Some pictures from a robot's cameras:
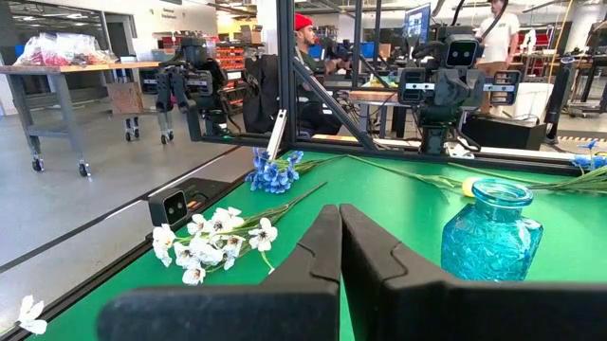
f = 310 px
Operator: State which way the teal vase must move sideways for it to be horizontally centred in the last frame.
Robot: left
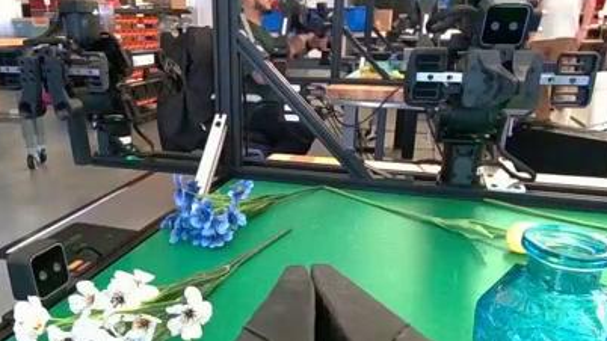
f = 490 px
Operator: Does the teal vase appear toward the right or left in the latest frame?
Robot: right
